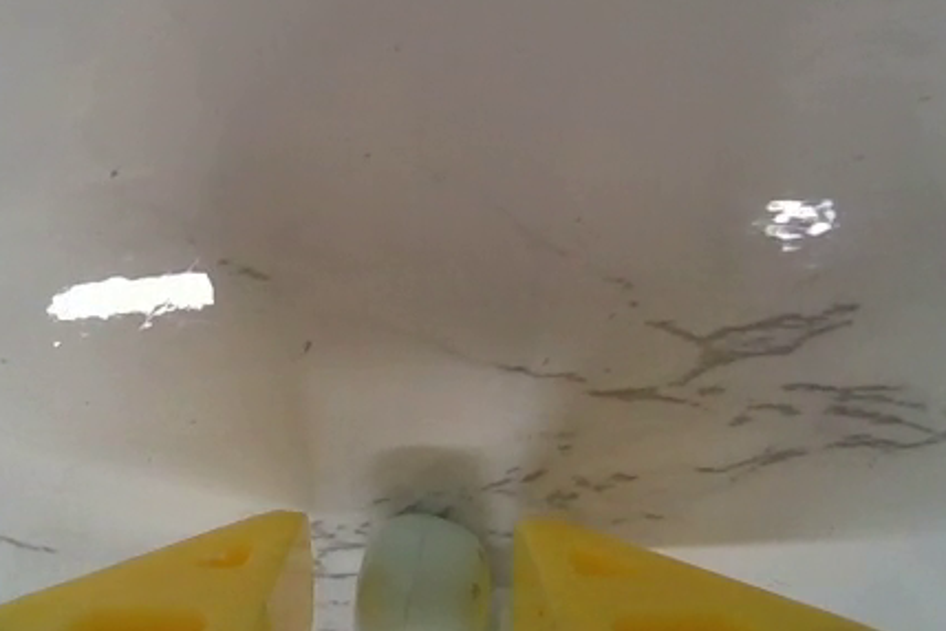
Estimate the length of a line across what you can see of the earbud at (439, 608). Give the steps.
True span ≈ 1.5 cm
Opposite edges: (356, 608), (490, 608)
Apparent span = 490 − 356 = 134 px
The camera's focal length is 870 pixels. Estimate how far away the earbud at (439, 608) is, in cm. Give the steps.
Depth = focal length × true span ÷ apparent span = 870 × 1.5 ÷ 134 = 9.7 cm
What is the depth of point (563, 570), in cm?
7.6
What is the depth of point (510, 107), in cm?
7.2
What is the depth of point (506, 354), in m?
0.085
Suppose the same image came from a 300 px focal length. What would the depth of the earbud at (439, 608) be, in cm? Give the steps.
Depth = focal length × true span ÷ apparent span = 300 × 1.5 ÷ 134 = 3.4 cm
